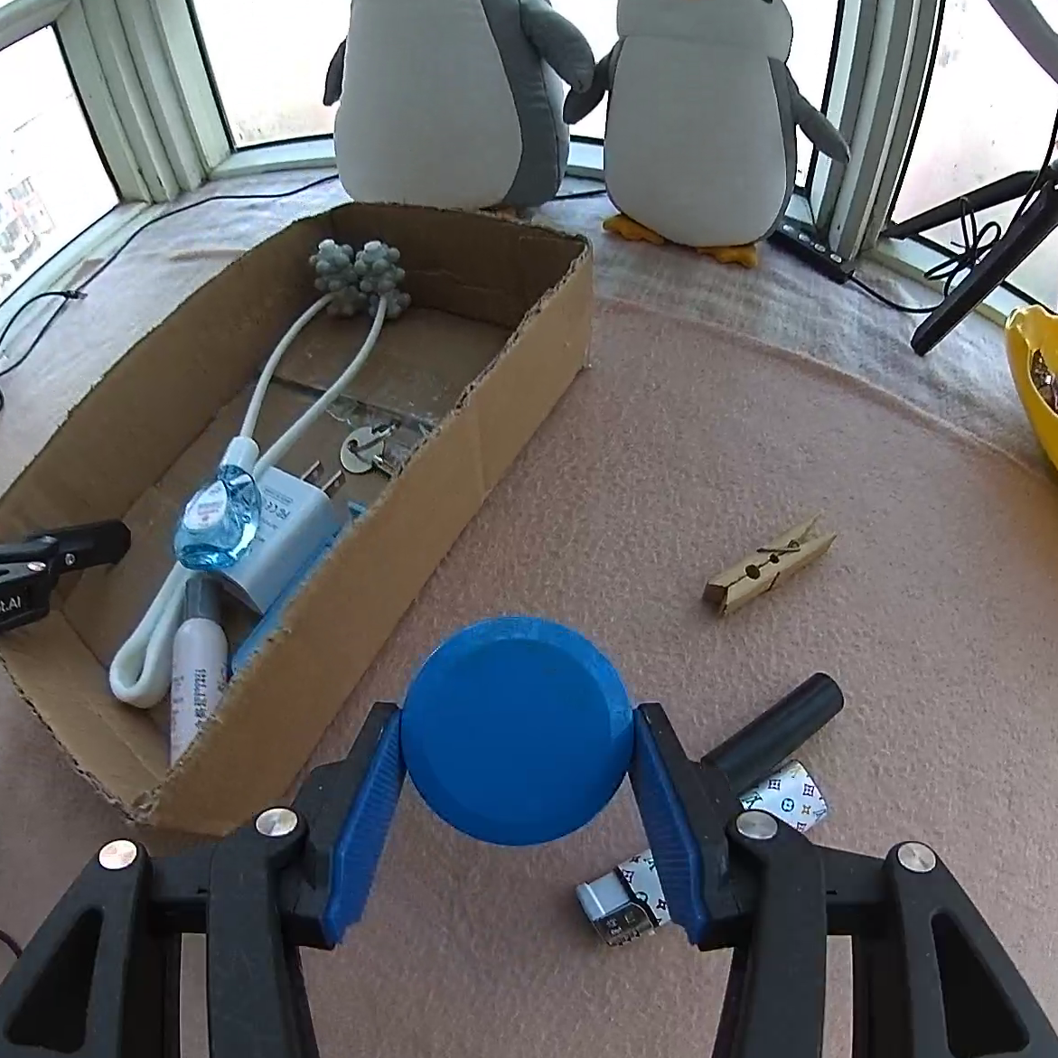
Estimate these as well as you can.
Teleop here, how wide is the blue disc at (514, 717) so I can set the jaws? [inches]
1.9
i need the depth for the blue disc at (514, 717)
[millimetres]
110
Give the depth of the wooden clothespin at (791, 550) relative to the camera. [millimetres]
187
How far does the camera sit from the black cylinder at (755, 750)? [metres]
0.153
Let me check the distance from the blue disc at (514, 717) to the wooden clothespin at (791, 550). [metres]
0.132
